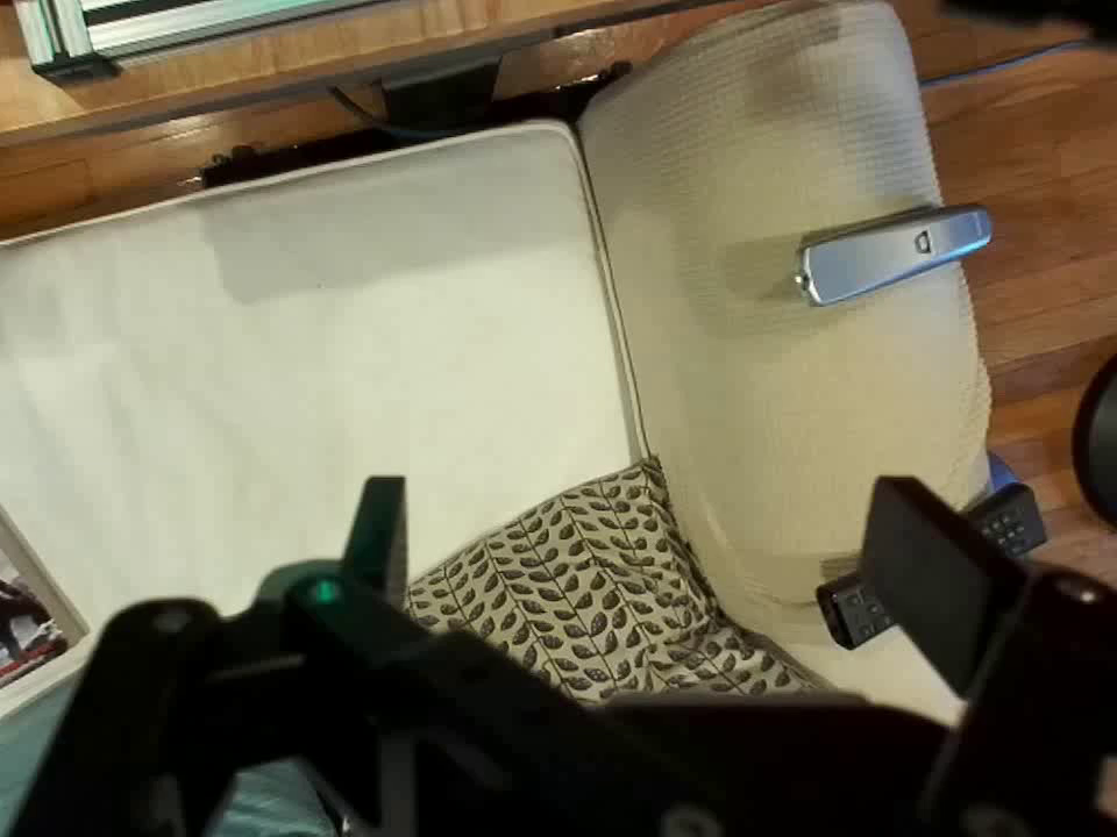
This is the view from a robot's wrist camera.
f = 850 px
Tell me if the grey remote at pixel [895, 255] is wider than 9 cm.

No

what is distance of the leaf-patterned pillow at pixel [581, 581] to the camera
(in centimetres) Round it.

Approximately 76 cm

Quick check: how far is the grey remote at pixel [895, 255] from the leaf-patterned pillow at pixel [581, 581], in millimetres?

Approximately 365 mm

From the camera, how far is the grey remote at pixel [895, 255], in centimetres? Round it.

Approximately 61 cm

